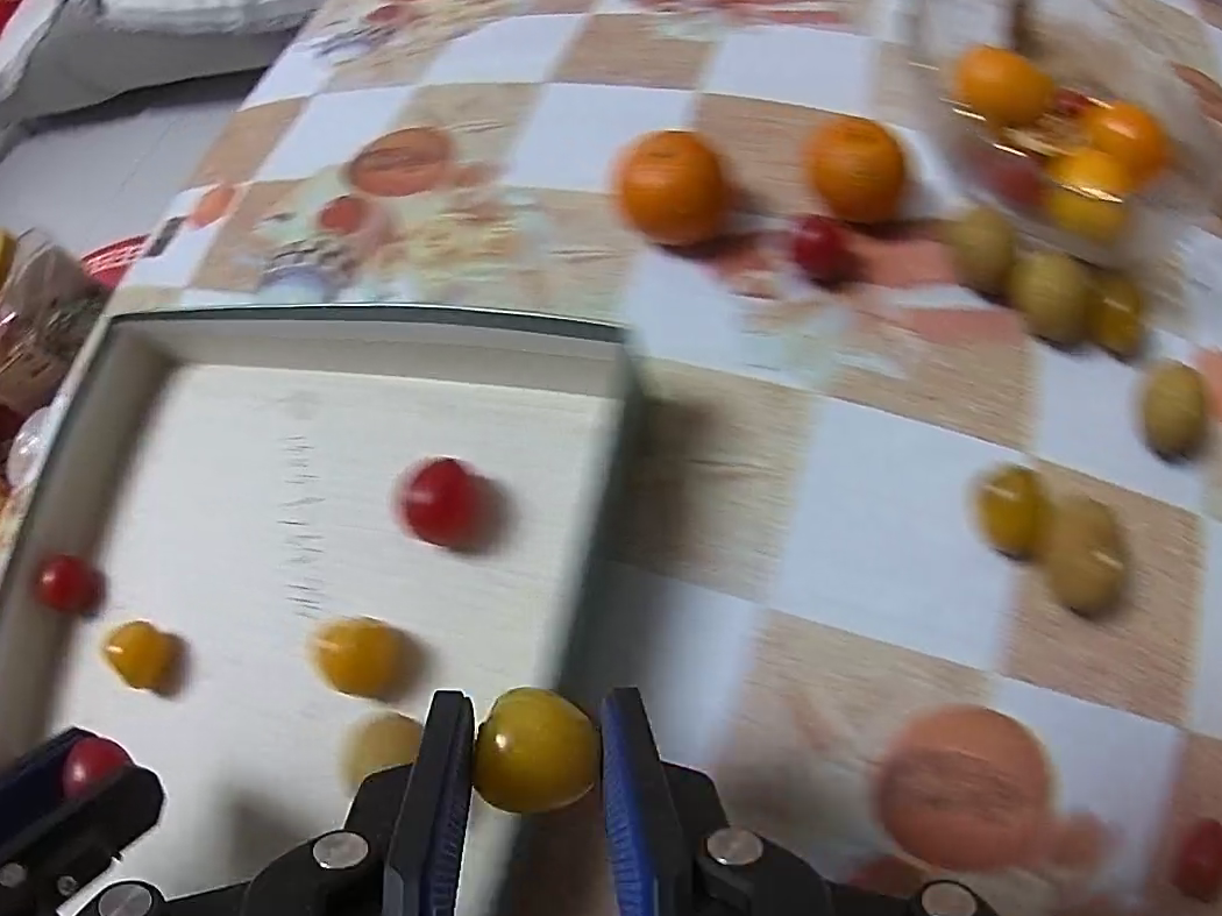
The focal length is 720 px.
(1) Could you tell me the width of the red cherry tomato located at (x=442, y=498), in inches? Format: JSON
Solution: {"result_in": 0.9}
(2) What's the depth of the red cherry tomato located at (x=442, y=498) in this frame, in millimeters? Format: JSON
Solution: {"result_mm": 187}
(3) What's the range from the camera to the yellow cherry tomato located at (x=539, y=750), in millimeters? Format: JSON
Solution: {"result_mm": 110}
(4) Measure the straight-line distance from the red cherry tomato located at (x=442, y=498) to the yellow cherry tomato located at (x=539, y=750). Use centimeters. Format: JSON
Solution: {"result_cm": 9.2}
